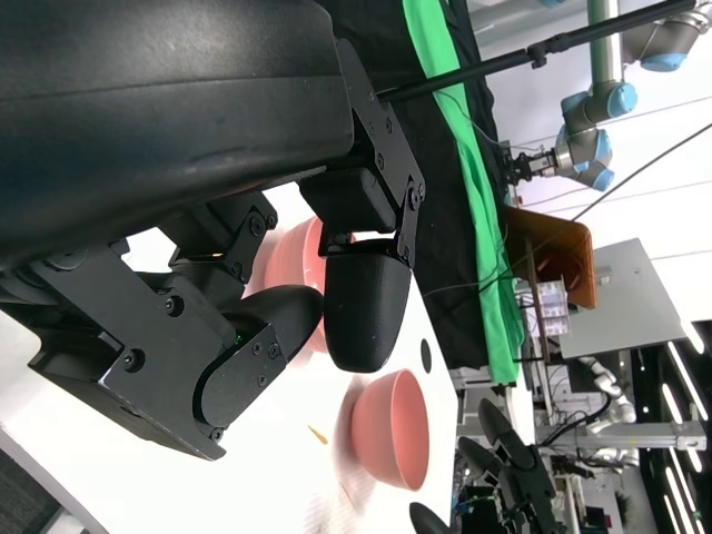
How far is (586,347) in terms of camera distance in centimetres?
142.9

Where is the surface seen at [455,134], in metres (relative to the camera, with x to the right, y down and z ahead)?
(0.186, -0.265, 0.877)

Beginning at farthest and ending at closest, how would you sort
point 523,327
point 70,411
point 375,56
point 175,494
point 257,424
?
point 523,327 > point 375,56 > point 257,424 > point 175,494 > point 70,411

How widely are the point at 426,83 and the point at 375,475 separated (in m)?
0.66

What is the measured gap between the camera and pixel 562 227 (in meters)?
1.15

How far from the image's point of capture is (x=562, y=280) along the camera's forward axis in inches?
41.12

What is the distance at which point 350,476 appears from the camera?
42.6cm

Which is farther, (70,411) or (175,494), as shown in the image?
(175,494)

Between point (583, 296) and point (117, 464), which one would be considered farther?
point (583, 296)

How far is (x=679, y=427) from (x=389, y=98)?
272.1 centimetres

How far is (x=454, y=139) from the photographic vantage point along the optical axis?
2.874 ft

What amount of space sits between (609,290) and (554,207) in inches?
22.62

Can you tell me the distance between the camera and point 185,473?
249mm

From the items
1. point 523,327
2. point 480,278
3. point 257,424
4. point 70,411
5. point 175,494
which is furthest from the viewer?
point 523,327

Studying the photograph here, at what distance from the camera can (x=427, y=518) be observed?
0.988 feet

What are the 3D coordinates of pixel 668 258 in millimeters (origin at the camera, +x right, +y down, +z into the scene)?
(1576, -43, 2251)

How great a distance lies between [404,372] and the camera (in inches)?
18.26

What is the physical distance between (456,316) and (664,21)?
51.54 inches

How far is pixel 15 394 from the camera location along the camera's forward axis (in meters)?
0.18

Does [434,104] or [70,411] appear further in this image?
[434,104]

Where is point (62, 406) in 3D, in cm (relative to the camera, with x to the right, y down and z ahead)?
(-13.4, 6.3, 19.5)

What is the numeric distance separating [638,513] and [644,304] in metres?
2.78

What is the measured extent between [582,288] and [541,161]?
42.8 centimetres
